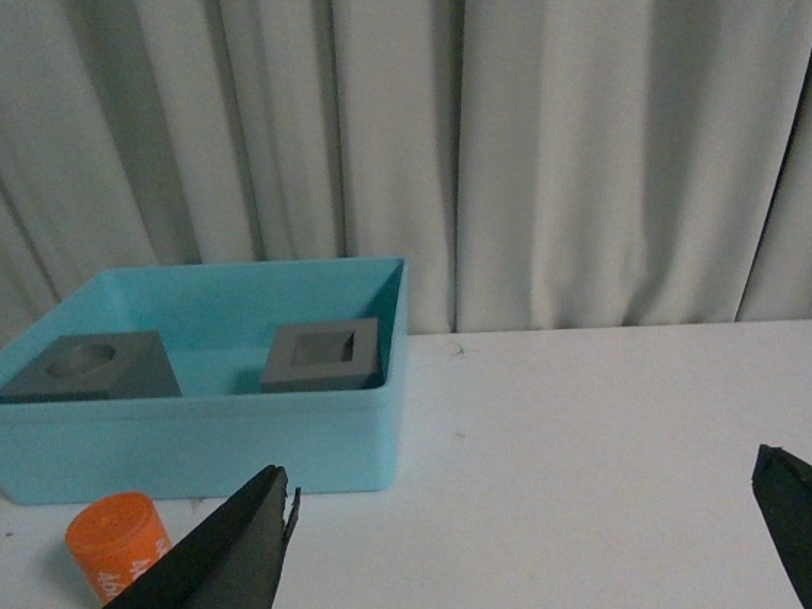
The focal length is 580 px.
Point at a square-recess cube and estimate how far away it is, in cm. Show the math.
Location: (325, 356)
Edge pixels: (268, 359), (377, 352)
Apparent span = √((377 - 268)² + (359 - 352)²) = 109 px
Actual span ≈ 8.8 cm
Distance = focal length · actual span / apparent span = 580 · 8.8 / 109 = 46.8 cm
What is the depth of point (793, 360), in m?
0.598
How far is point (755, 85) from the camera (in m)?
0.515
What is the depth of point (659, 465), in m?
0.473
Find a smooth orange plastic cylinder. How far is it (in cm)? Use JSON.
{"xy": [115, 538], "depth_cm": 31.7}
